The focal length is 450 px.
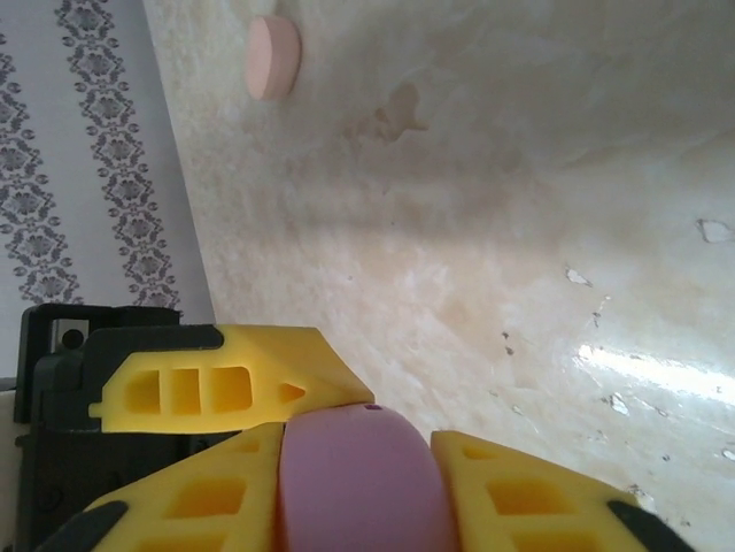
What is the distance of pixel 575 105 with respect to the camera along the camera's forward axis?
0.165 metres

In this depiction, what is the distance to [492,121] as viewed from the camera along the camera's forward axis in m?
0.197

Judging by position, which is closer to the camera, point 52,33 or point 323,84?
point 323,84

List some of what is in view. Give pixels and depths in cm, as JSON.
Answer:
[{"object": "pale pink oval case", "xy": [273, 56], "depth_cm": 30.0}]

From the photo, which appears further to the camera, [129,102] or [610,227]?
[129,102]

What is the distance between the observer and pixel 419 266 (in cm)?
26.3

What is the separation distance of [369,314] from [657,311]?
0.194 meters

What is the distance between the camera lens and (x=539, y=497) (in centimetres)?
7.0

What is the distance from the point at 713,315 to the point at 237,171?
431 mm

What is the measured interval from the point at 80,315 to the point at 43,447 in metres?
0.039

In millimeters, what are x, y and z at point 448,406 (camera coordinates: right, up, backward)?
(49, -76, -275)

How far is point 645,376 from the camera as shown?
0.169 m

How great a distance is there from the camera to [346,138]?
293mm

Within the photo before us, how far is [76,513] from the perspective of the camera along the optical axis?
123mm

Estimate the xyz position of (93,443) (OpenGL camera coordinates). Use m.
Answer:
(-0.080, -0.047, -0.130)

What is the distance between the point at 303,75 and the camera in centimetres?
31.7

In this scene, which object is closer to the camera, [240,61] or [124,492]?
[124,492]

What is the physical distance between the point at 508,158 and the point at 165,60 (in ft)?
1.868
